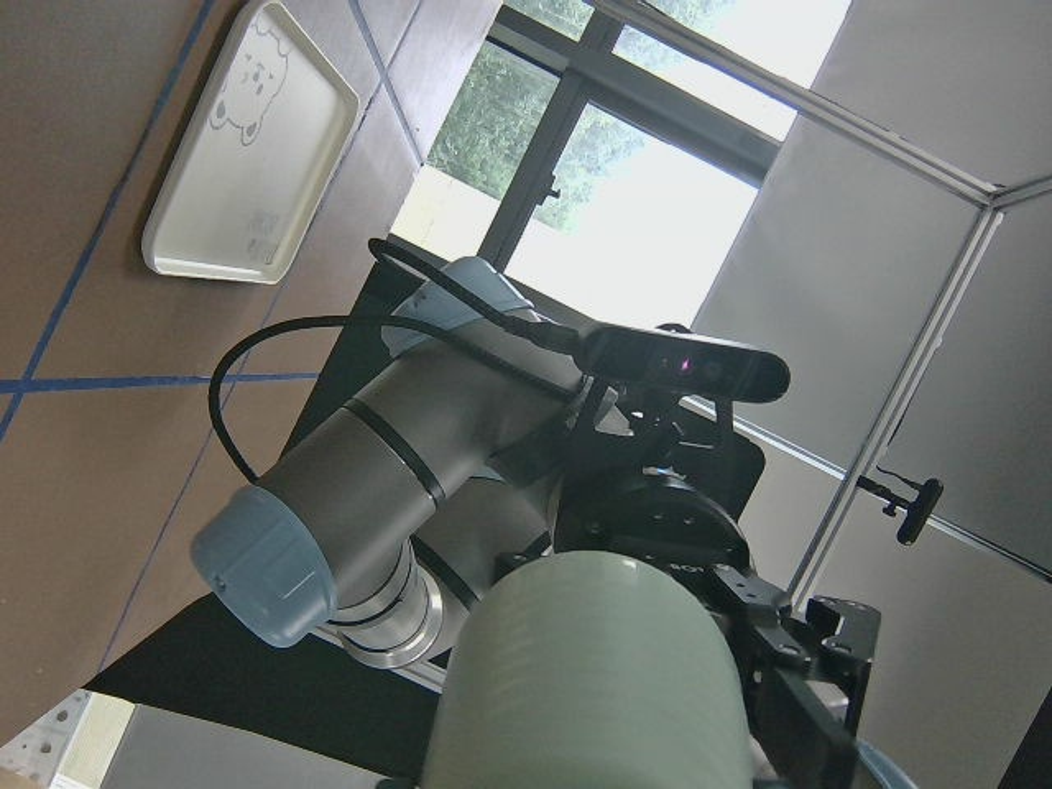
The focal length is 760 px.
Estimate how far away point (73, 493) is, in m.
0.638
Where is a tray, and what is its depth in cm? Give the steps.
Position in the image: (260, 148)
Edge pixels: (204, 276), (310, 38)
Size in the image = sqrt((310 - 204)^2 + (276 - 38)^2) = 261 px
Actual size ≈ 22.3 cm
Distance = focal length * actual size / size in the image = 760 * 22.3 / 261 = 64.9 cm
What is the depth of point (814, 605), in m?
0.310
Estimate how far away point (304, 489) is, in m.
0.399
